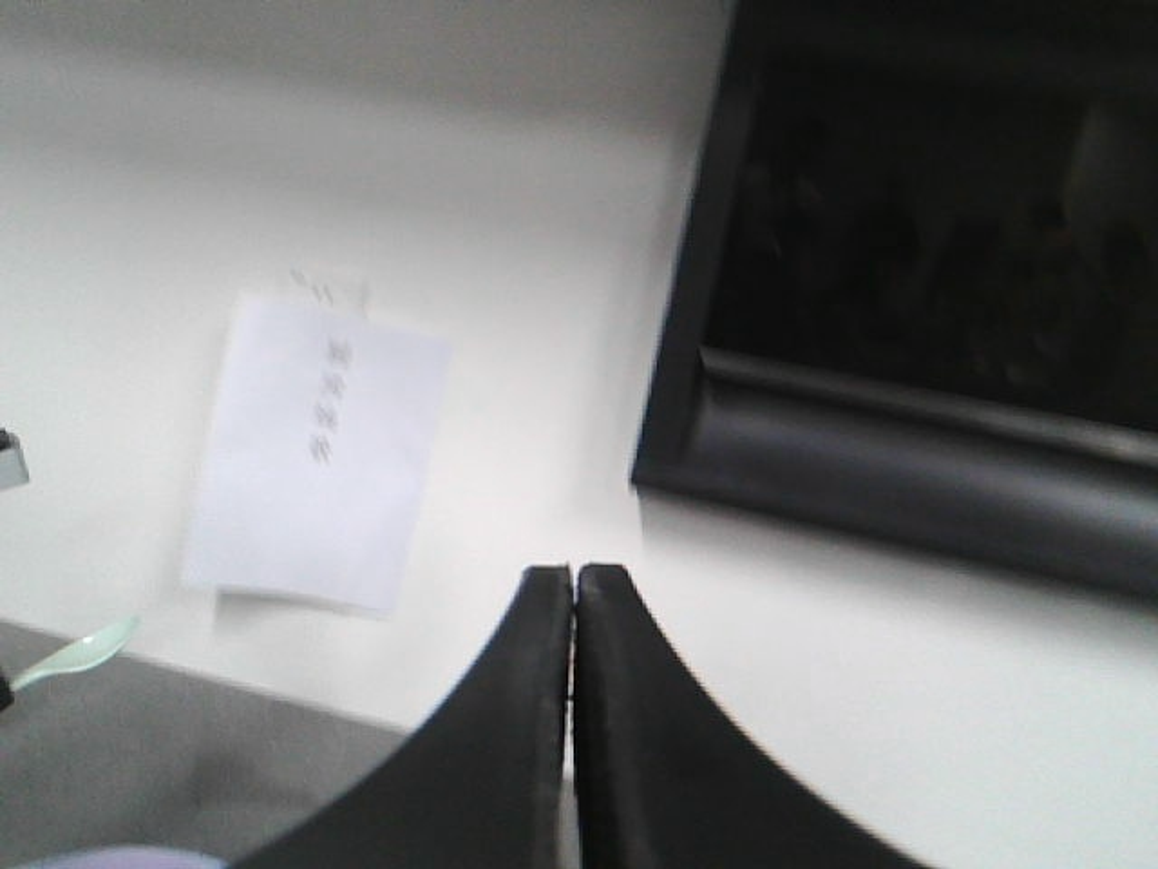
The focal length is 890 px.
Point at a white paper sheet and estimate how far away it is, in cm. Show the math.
Position in the image: (328, 397)
Endpoints: (288, 593), (346, 316)
Size in pixels = √((346 - 288)² + (593 - 316)²) = 283 px
Real size ≈ 27.8 cm
Depth = focal length · real size / size in pixels = 890 · 27.8 / 283 = 87.4 cm
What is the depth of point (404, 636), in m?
0.884
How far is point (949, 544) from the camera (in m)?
0.729
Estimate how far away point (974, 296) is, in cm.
71.6
